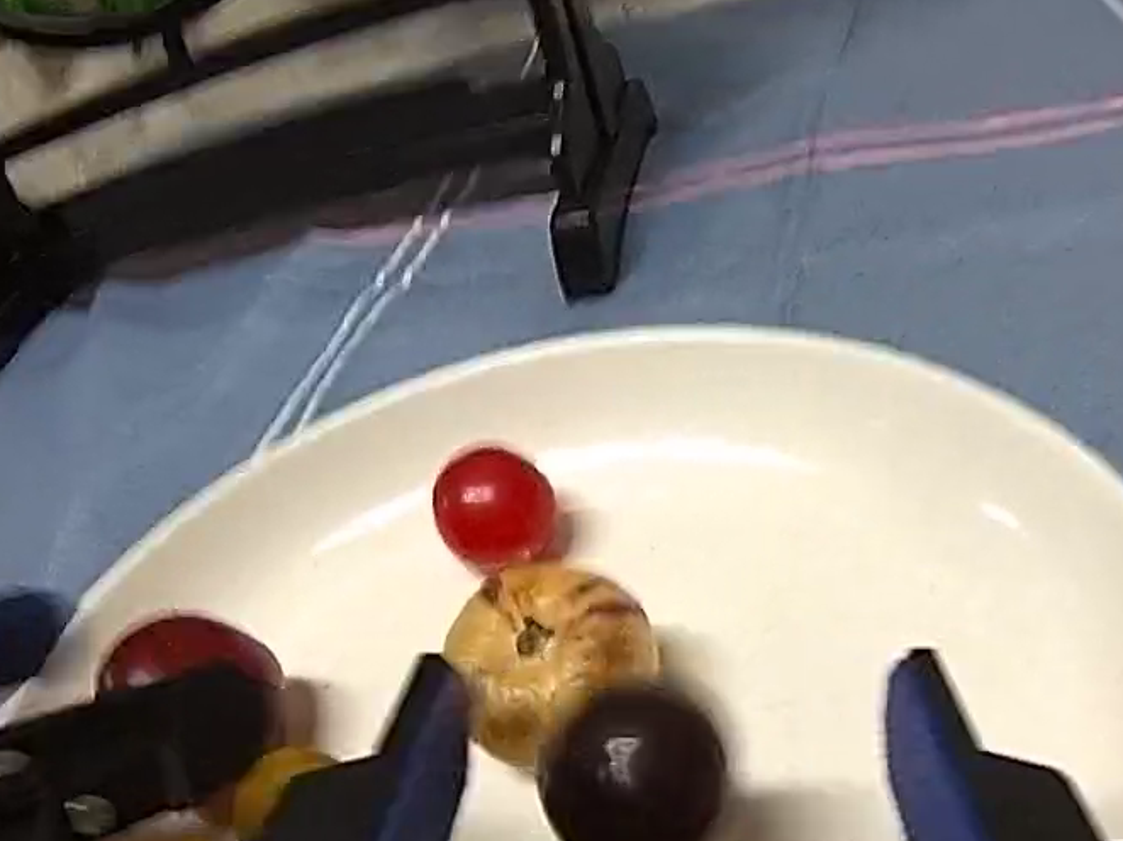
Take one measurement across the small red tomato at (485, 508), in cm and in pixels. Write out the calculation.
Physical span ≈ 2.8 cm
Edge pixels: (434, 520), (555, 493)
Span in pixels = √((555 − 434)² + (520 − 493)²) = 124 px
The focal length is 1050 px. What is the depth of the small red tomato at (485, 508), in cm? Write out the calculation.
Depth = focal length × physical span / span in pixels = 1050 × 2.8 / 124 = 23.7 cm
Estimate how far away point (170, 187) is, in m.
0.428
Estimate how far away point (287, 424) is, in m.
0.332
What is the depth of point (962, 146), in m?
0.337
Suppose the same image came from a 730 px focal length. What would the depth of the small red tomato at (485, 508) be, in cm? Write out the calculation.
Depth = focal length × physical span / span in pixels = 730 × 2.8 / 124 = 16.5 cm
